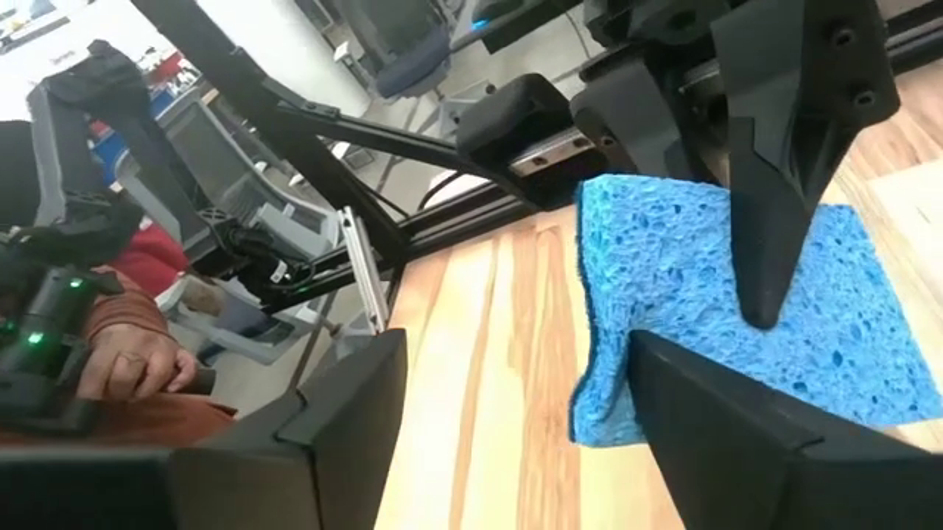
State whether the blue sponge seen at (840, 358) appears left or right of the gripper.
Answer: Right, as far as I can tell.
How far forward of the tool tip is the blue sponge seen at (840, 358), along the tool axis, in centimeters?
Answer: Around 1.8 centimeters to go.
